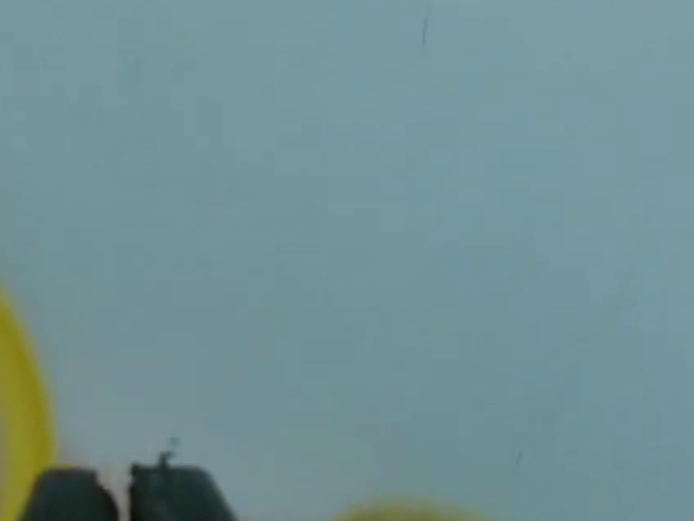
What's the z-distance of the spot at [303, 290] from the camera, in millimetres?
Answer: ~647mm
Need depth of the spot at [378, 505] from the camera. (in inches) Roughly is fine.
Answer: ~24in
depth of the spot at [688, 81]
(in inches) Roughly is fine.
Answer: ~25in
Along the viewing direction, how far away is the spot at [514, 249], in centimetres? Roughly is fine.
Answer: ~66cm
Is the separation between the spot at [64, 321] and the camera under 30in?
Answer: yes
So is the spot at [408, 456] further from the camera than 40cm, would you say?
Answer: yes
